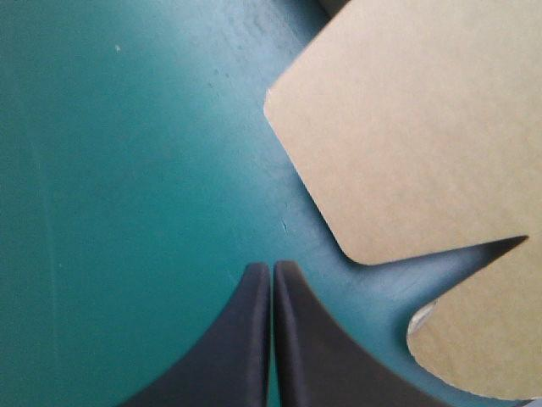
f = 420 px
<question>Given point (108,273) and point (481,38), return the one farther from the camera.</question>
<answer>point (108,273)</answer>
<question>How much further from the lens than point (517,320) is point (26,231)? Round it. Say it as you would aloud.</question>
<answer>twelve centimetres</answer>
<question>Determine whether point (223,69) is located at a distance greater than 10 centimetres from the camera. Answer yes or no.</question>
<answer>yes</answer>
